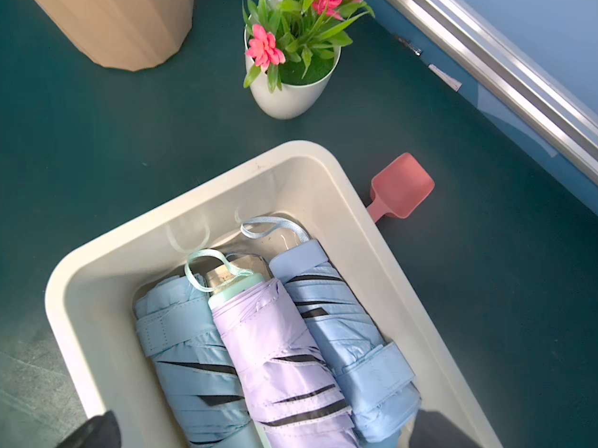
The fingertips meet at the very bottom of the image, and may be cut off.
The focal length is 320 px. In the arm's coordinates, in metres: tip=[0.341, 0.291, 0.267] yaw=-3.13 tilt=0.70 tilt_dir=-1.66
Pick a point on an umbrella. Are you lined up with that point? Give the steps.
Umbrella: at (373, 375)
Where the gripper would land if lowered straight down: (252, 382)
Error right in the image ≈ 0.095 m
Error up in the image ≈ 0.004 m
Image right, in the arm's axes = (cos(yaw), sin(yaw)) = (cos(-3.13), sin(-3.13)) = (-1.000, -0.012)
Image up, in the arm's axes = (-sin(yaw), cos(yaw)) = (0.012, -1.000)
Move = error right * image right + error up * image up = 0.095 * (-1.000, -0.012) + 0.004 * (0.012, -1.000) = (-0.095, -0.005) m
Target = tip + move = (0.341, 0.291) + (-0.095, -0.005) = (0.246, 0.286) m
Length of the move = sqrt((-0.095)^2 + (-0.005)^2) = 0.095 m
Lined up (within 0.02 m)? 0.095 >= 0.02, so no
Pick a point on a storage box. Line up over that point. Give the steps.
Storage box: at (294, 183)
Where the gripper would land if lowered straight down: (252, 382)
Error right in the image ≈ 0.036 m
Error up in the image ≈ 0.152 m
Image right, in the arm's axes = (cos(yaw), sin(yaw)) = (cos(-3.13), sin(-3.13)) = (-1.000, -0.012)
Image up, in the arm's axes = (-sin(yaw), cos(yaw)) = (0.012, -1.000)
Move = error right * image right + error up * image up = 0.036 * (-1.000, -0.012) + 0.152 * (0.012, -1.000) = (-0.034, -0.152) m
Target = tip + move = (0.341, 0.291) + (-0.034, -0.152) = (0.307, 0.139) m
Length of the move = sqrt((-0.034)^2 + (-0.152)^2) = 0.156 m
Lined up before moving (within 0.02 m)? 0.156 >= 0.02, so no
